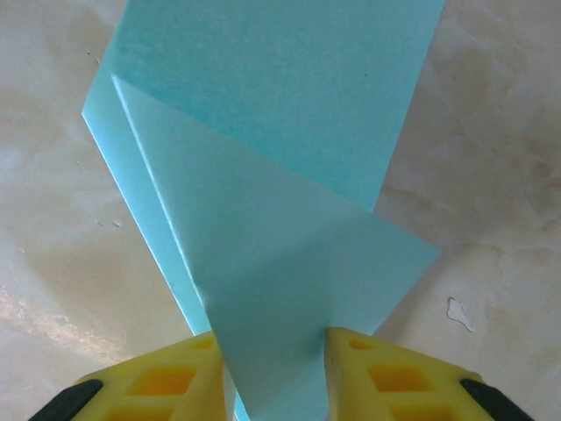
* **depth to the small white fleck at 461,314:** 13 cm
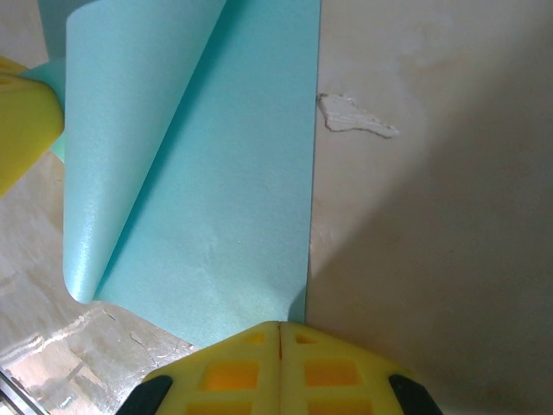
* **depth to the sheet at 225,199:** 9 cm
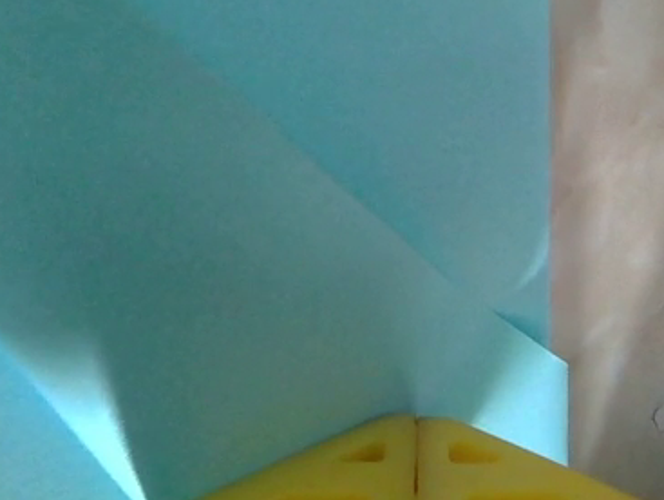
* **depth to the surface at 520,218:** 10 cm
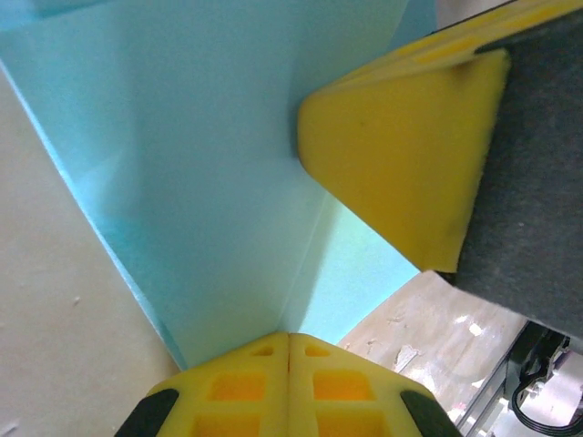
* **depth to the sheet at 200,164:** 7 cm
